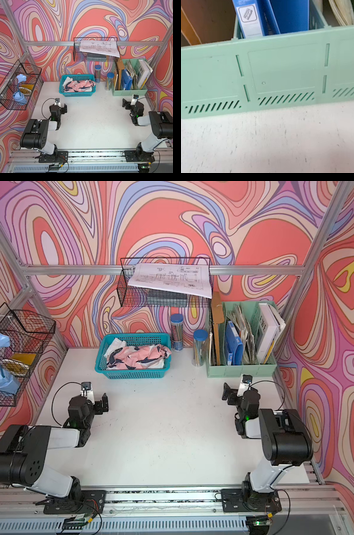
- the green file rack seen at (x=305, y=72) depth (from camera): 7.9 inches
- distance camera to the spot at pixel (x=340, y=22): 8.3 inches
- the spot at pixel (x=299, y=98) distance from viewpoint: 8.8 inches
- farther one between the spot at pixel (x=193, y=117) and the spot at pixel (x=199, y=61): the spot at pixel (x=193, y=117)
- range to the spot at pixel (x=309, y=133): 8.3 inches
